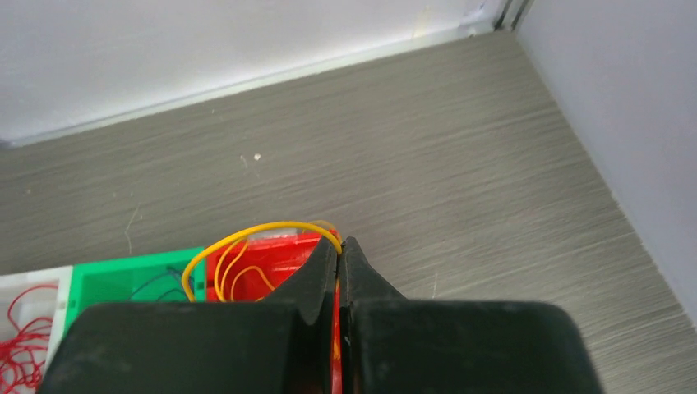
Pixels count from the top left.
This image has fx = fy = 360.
Prompt: Could you check which is nearer to the camera, the red bin at pixel [271, 249] or point [453, 170]?
Response: The red bin at pixel [271, 249]

Prompt: camera to point [203, 84] distance pls
Response: About 47.9 cm

Prompt: depth check: point [464, 29] beyond point [42, 176]?
Response: Yes

